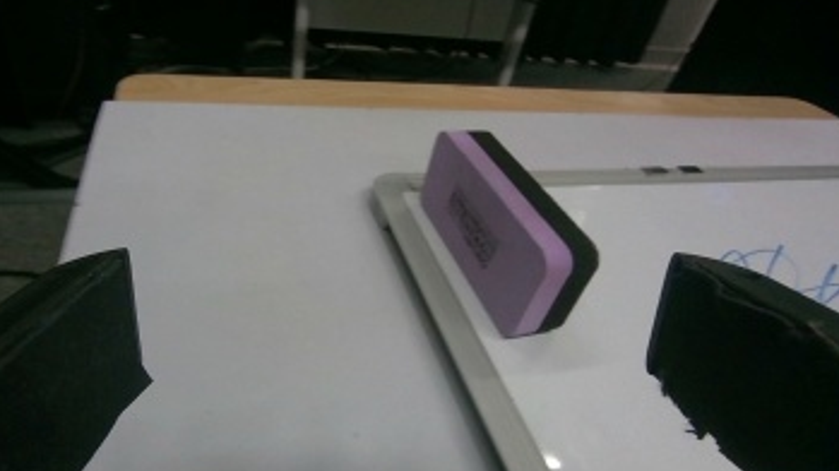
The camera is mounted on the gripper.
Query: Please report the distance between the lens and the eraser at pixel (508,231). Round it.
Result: around 23 cm
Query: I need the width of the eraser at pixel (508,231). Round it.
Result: around 6 cm
